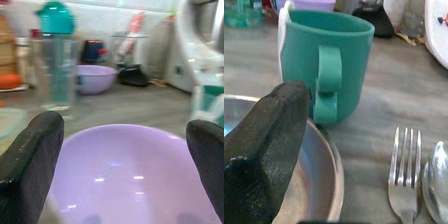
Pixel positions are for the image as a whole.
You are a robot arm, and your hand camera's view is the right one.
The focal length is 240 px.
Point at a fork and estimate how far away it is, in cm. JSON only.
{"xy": [403, 197], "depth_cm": 16.1}
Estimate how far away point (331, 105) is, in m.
0.170
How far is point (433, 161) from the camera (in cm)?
18.5
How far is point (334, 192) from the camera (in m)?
0.134
